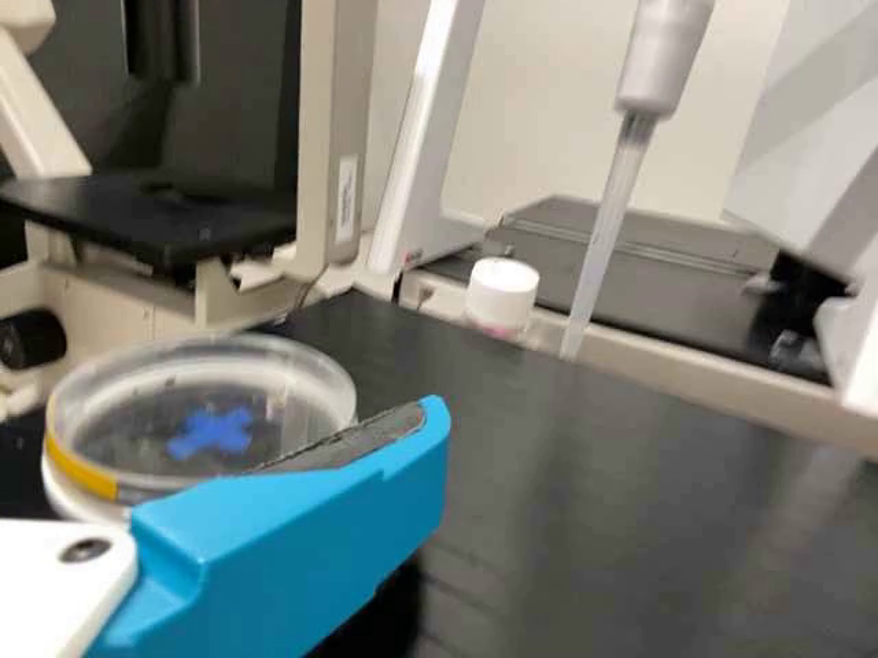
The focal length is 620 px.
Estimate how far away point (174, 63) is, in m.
0.399
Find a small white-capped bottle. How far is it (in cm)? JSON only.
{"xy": [502, 291], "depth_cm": 34.4}
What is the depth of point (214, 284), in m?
0.380
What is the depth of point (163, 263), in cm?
33.8
